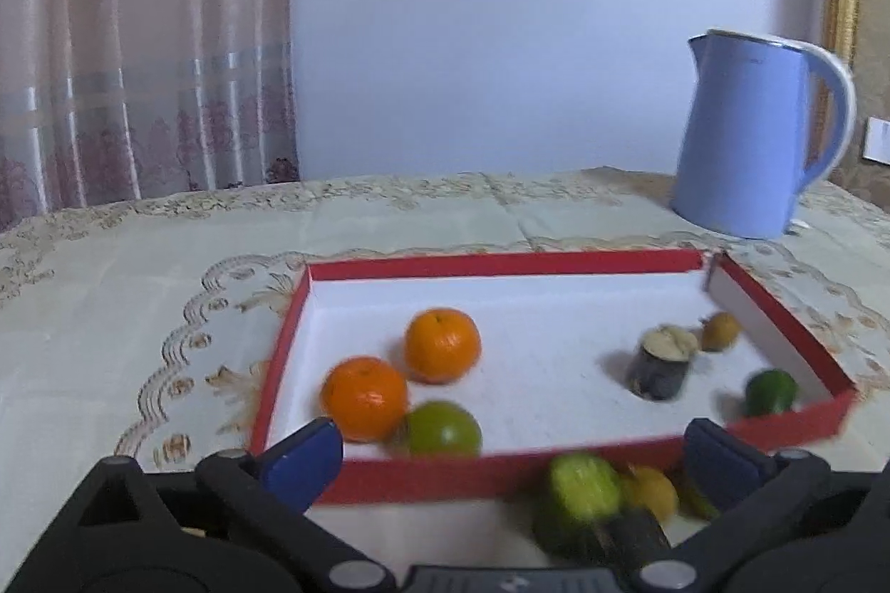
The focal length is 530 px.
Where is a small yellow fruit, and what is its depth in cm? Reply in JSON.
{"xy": [649, 490], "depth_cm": 20.8}
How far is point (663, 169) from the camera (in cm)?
117.3
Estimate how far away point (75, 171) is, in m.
0.70
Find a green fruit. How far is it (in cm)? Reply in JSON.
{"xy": [440, 426], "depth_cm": 22.3}
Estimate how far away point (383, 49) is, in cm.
112.2
